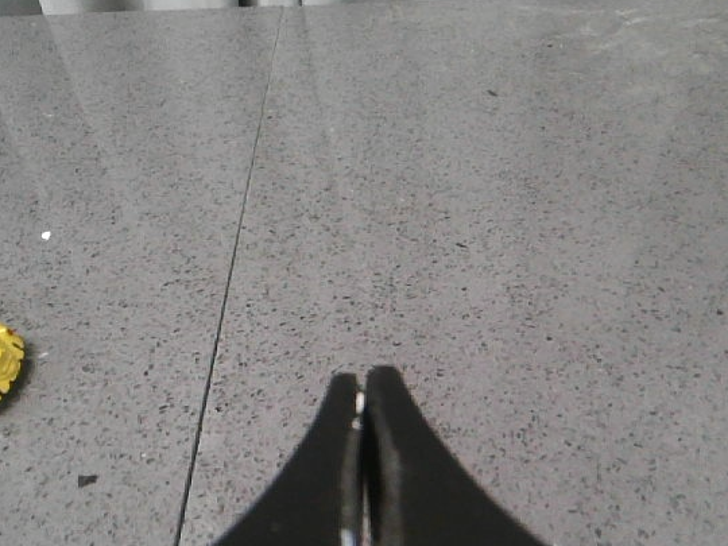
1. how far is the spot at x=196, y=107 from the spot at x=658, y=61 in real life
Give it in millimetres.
Around 356 mm.
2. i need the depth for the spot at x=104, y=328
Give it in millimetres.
About 323 mm.
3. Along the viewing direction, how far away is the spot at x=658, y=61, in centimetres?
The spot at x=658, y=61 sits about 51.3 cm away.
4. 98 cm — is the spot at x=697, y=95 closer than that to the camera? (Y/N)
Y
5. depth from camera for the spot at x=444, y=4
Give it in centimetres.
61.1 cm from the camera.
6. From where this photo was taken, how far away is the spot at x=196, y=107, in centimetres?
About 48.1 cm from the camera.
